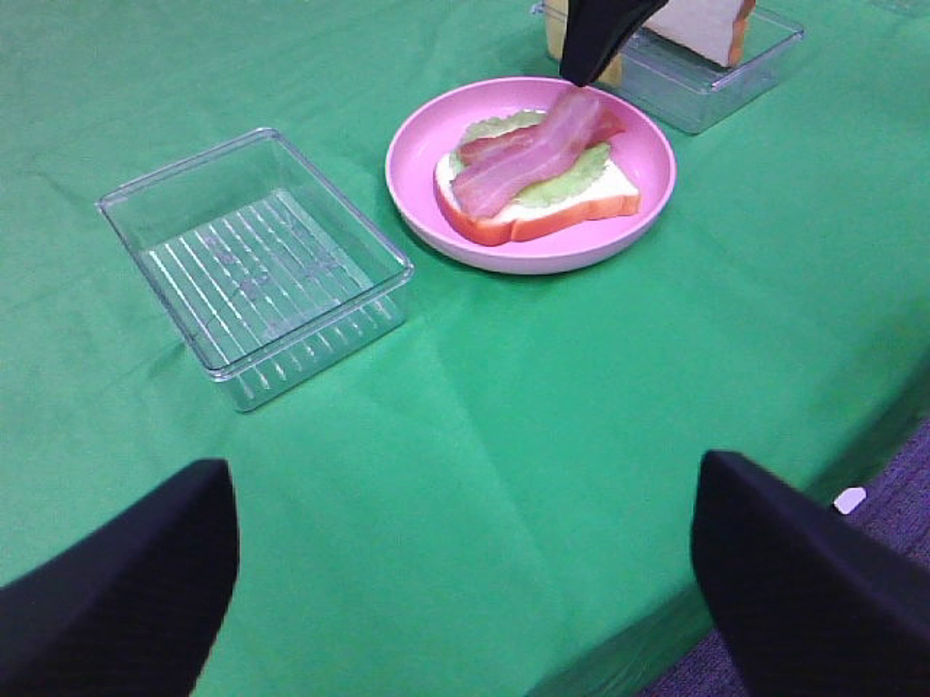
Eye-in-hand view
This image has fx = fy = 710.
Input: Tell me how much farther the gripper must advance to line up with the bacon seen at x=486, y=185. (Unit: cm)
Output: Roughly 40.8 centimetres
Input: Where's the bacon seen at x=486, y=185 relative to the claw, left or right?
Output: Right
